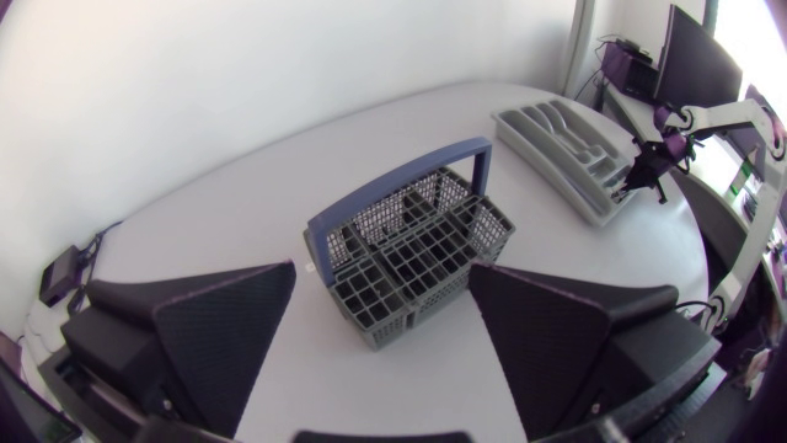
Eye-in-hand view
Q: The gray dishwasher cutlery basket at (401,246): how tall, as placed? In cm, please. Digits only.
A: 21.5
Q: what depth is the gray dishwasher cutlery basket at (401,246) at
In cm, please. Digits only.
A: 30.5
